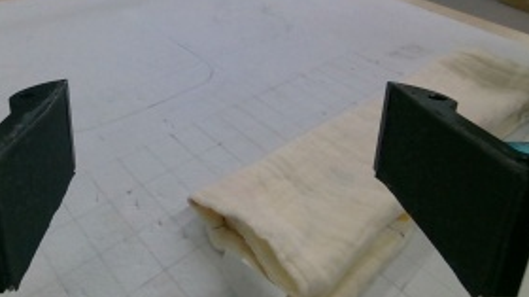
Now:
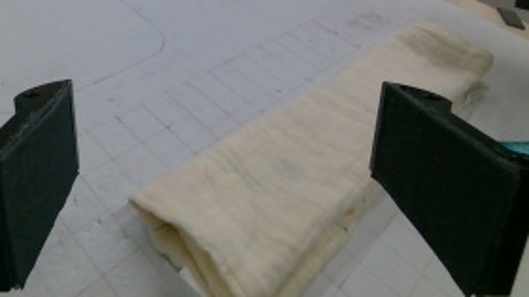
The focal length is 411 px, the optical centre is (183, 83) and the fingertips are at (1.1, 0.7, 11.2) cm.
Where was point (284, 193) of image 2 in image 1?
[336, 197]
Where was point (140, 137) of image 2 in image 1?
[194, 151]
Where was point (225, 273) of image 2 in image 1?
[284, 259]
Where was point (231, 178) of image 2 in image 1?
[283, 184]
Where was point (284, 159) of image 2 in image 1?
[334, 168]
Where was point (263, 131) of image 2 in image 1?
[312, 143]
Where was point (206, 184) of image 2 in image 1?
[260, 188]
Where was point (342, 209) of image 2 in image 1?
[397, 211]
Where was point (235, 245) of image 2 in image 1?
[292, 240]
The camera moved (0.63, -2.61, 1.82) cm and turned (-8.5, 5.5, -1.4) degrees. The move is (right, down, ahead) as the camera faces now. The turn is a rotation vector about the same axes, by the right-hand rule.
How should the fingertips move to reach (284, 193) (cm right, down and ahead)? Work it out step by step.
Match in image 1: (336, 197)
Lens distortion: small
Corrected for the turn = (336, 197) rotated by (8.5, -5.5, 1.4) degrees = (287, 134)
Parallax in y = 134 - 193 = -59 px
Pixels from centre = 134 - 83 = 51 px
Depth = (focal length * move down - pixels from centre * move ahead) / parallax = (411 * (-2.61) - 51 * 1.82) / (-59) = (-1072.71 - 92.82) / (-59) = -1165.53 / (-59) = 19.8 cm
Right of the camera = (x - centre x) * depth / focal length = (284 - 183) * 19.8 / 411 = 4.9 cm
Down from the camera = (y - centre y) * depth / focal length = (193 - 83) * 19.8 / 411 = 5.3 cm
Offset = (right, down, depth) - fingertips = (4.9, 5.3, 19.8) - (1.1, 0.7, 11.2) = (3.8, 4.6, 8.6) cm
Would the fingertips close on that exact spot? no
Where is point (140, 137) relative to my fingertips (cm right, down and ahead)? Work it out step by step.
Match in image 1: (194, 151)
Lens distortion: small
Corrected for the turn = (194, 151) rotated by (8.5, -5.5, 1.4) degrees = (154, 89)
Parallax in y = 89 - 137 = -48 px
Pixels from centre = 89 - 83 = 6 px
Depth = (focal length * move down - pixels from centre * move ahead) / parallax = (411 * (-2.61) - 6 * 1.82) / (-48) = (-1072.71 - 10.92) / (-48) = -1083.63 / (-48) = 22.6 cm
Right of the camera = (x - centre x) * depth / focal length = (140 - 183) * 22.6 / 411 = -2.4 cm
Down from the camera = (y - centre y) * depth / focal length = (137 - 83) * 22.6 / 411 = 3.0 cm
Offset = (right, down, depth) - fingertips = (-2.4, 3.0, 22.6) - (1.1, 0.7, 11.2) = (-3.5, 2.3, 11.4) cm
Would the fingertips close on that exact spot? no
